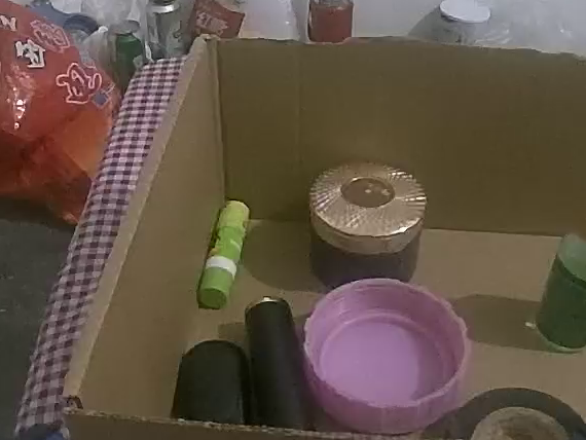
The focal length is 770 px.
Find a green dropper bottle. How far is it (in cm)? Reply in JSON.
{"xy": [580, 282], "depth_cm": 32.1}
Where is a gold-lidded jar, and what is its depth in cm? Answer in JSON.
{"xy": [363, 208], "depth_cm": 36.1}
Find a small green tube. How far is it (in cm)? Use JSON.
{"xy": [220, 268], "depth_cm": 36.7}
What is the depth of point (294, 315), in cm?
36.4
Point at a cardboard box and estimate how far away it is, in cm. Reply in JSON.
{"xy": [506, 139], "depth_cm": 37.4}
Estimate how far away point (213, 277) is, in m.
0.364
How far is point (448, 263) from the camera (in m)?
0.393
